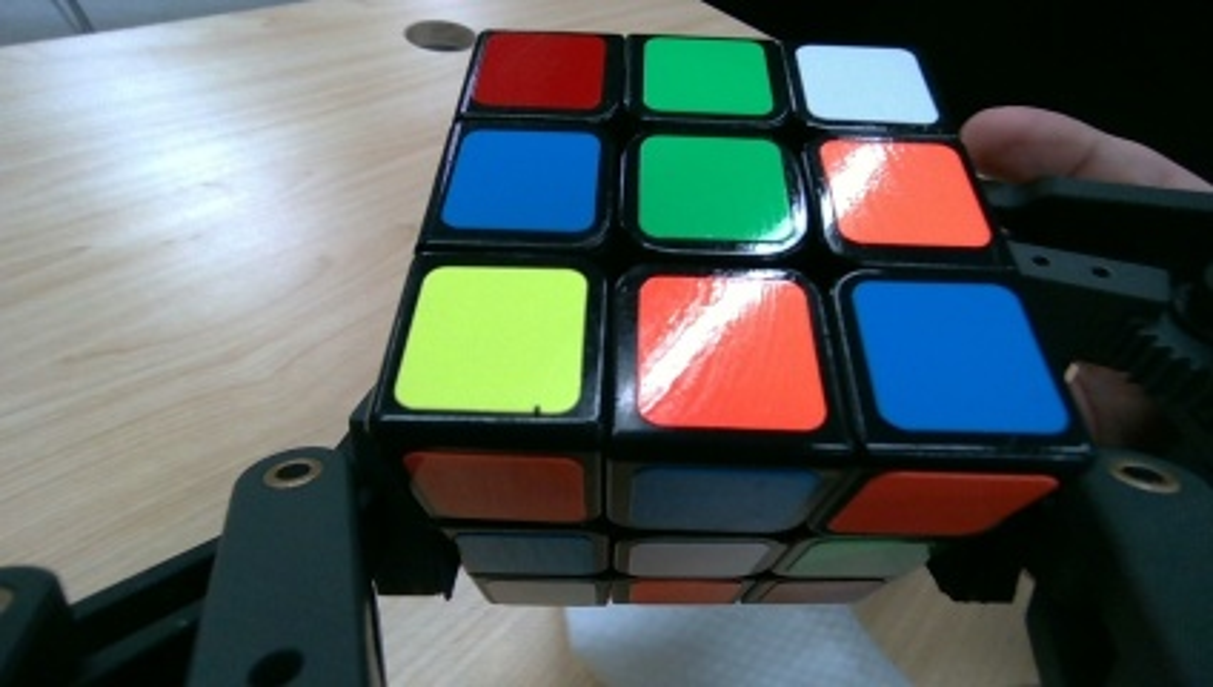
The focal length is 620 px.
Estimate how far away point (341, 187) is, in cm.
30.4
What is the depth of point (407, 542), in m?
0.081
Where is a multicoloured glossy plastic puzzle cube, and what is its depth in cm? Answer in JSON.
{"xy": [722, 396], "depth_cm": 5.9}
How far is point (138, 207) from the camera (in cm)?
27.4
